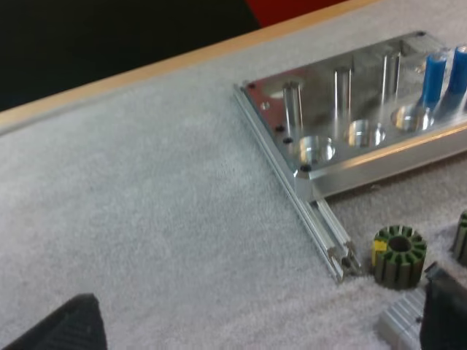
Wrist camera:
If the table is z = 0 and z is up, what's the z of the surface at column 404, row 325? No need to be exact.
26 millimeters.

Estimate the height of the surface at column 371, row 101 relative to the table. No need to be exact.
53 millimeters.

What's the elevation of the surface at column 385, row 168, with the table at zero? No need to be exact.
30 millimeters.

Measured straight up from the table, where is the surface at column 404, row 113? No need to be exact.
53 millimeters.

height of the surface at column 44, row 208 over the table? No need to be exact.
0 millimeters.

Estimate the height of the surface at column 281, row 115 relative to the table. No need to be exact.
54 millimeters.

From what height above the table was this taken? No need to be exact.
326 millimeters.

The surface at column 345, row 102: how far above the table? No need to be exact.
60 millimeters.

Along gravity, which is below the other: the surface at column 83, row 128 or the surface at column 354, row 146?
The surface at column 83, row 128.

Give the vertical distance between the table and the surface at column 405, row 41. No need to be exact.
56 millimeters.

